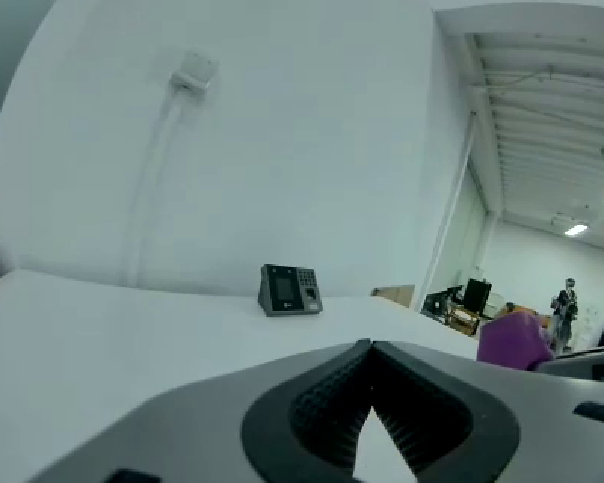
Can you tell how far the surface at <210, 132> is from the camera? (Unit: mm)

543

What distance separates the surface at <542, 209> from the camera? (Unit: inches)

111.2

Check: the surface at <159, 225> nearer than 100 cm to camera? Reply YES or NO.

YES

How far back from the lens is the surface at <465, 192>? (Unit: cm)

258.4

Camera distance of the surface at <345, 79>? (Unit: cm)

70.6

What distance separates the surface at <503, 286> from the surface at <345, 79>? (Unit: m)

5.066

